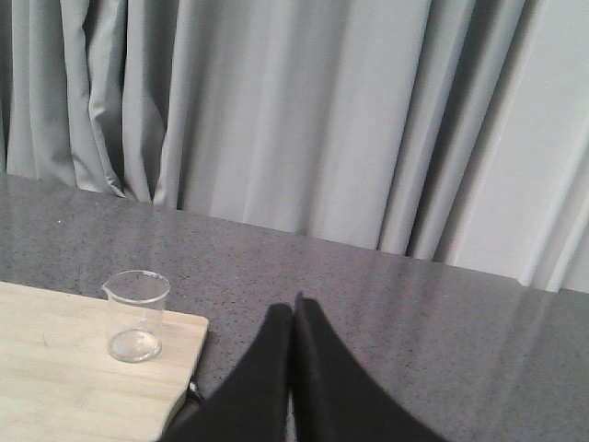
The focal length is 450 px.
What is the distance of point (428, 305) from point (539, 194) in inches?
11.00

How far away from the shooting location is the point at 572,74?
66.8 centimetres

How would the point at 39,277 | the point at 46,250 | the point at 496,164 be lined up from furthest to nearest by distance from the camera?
the point at 496,164 → the point at 46,250 → the point at 39,277

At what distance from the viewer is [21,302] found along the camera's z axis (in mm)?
423

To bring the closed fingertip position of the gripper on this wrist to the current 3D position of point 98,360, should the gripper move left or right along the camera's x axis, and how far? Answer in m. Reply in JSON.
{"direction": "left", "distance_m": 0.164}

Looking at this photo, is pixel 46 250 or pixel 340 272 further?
pixel 340 272

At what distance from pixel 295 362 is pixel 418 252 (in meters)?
0.721

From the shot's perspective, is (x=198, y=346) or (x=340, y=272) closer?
(x=198, y=346)

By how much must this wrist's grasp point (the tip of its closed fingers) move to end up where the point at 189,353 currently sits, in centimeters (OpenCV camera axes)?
(-9.7, 9.4, 28.6)

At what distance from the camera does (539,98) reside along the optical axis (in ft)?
2.232

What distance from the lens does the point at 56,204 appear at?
2.232ft

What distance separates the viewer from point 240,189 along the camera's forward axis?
0.765 m

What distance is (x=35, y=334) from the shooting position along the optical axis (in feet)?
1.266

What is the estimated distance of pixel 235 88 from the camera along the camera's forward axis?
2.379 feet

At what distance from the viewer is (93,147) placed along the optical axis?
727 mm

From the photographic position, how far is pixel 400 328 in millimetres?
550

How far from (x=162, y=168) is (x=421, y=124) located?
423mm

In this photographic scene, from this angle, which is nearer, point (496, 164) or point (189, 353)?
point (189, 353)

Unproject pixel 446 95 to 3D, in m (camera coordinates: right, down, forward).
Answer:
(0.230, -0.178, 0.697)

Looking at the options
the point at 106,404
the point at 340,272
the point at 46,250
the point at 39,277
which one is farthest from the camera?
the point at 340,272

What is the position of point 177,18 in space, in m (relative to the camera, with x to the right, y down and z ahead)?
(-0.178, -0.284, 0.671)

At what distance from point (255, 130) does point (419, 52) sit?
0.276 meters

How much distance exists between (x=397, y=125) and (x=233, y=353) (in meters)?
0.434

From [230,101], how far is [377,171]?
0.868ft

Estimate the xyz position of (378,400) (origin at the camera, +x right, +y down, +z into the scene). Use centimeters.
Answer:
(1.3, 3.0, 7.2)

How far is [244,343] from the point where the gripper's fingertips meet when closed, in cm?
36.2

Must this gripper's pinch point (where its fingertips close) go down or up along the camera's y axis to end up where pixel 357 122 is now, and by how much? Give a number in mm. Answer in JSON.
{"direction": "up", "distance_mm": 171}
